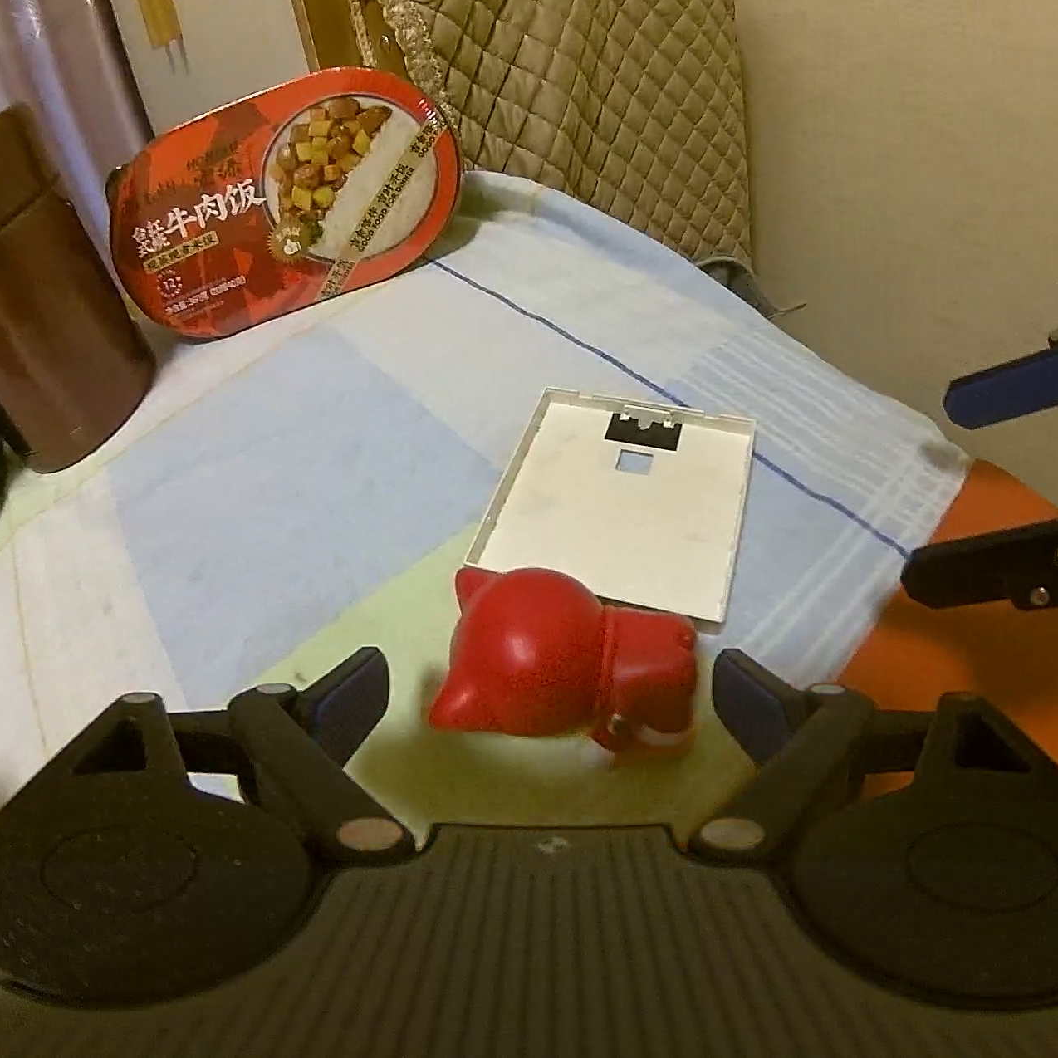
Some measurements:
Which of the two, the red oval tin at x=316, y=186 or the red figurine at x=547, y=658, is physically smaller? The red figurine.
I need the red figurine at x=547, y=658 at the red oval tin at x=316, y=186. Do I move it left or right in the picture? Left.
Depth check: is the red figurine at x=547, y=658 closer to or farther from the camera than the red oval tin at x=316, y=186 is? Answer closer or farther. Closer.
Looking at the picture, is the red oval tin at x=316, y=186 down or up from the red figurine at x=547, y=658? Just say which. Up.
